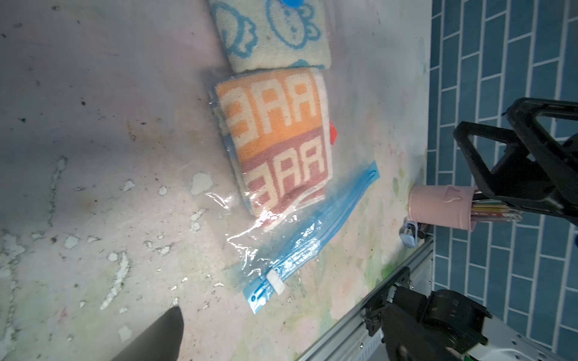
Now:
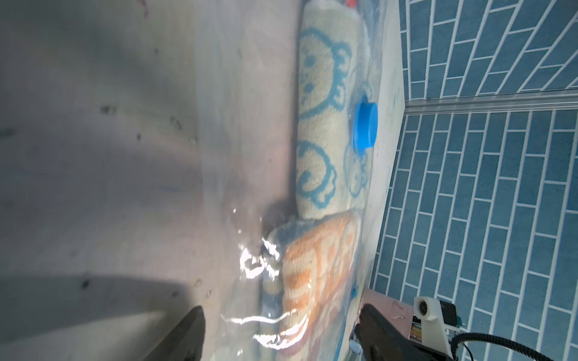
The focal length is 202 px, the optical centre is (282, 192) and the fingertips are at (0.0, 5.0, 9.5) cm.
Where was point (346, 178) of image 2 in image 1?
[274, 30]
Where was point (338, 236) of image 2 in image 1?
[279, 83]
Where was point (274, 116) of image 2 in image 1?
out of view
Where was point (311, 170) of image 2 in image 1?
[225, 26]
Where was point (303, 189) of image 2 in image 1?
[227, 48]
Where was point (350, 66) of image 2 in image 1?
out of view
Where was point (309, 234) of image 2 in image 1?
[238, 79]
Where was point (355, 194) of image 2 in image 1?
[297, 45]
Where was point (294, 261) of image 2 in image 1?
[223, 96]
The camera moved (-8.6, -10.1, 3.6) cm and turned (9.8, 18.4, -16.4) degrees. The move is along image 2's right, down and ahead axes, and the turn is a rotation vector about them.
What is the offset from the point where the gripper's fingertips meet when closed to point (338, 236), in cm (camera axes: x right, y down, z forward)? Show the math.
In image 1: (279, 83)
Lens distortion: small, but non-square pixels can throw off triangulation
Depth by eye ≈ 16.3 cm
Right of the camera ≈ 4.5 cm
Down from the camera ≈ 3.3 cm
Offset = (right, down, depth) − fingertips = (4.5, 3.3, 16.3) − (0.0, 5.0, 9.5) = (4.5, -1.7, 6.8) cm
Would closing now pinch that exact spot? no
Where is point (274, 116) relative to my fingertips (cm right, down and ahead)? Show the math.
In image 1: out of view, so can't triangulate
Depth by eye ≈ 12.2 cm
Right of the camera ≈ -0.5 cm
Down from the camera ≈ -4.3 cm
Offset = (right, down, depth) − fingertips = (-0.5, -4.3, 12.2) − (0.0, 5.0, 9.5) = (-0.5, -9.3, 2.7) cm
Would closing now pinch that exact spot? no
